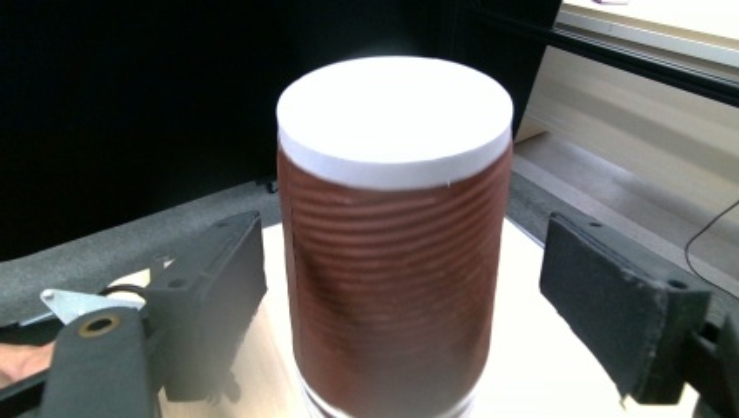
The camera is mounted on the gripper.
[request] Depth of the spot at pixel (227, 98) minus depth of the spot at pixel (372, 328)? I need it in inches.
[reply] 47.3
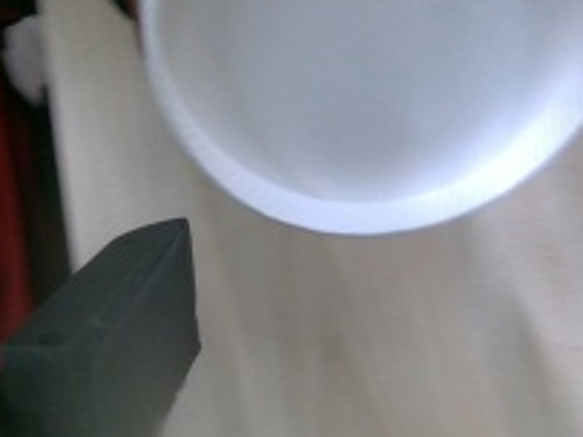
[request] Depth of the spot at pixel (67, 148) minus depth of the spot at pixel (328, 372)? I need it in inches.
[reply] 1.4
